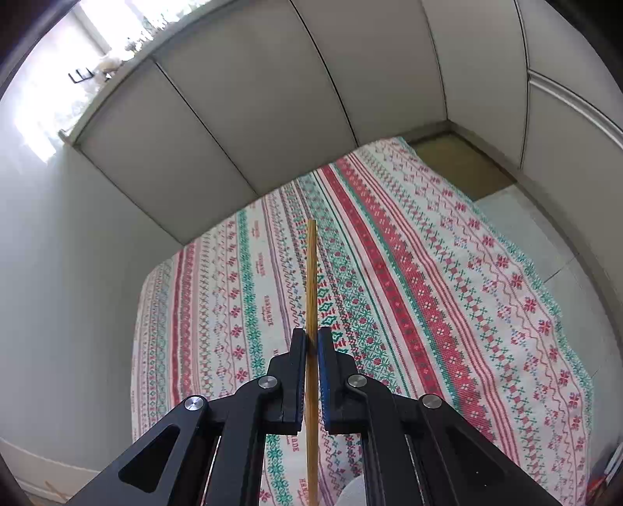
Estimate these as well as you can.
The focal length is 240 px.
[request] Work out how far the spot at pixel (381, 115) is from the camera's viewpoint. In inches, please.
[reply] 27.1in.
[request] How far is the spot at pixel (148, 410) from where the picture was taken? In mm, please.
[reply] 282mm.
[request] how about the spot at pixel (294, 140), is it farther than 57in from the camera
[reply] No.
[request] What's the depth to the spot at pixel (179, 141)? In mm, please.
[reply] 604mm.
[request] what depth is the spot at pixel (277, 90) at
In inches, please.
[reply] 22.1in.
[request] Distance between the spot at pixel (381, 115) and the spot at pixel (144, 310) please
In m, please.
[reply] 0.912m.
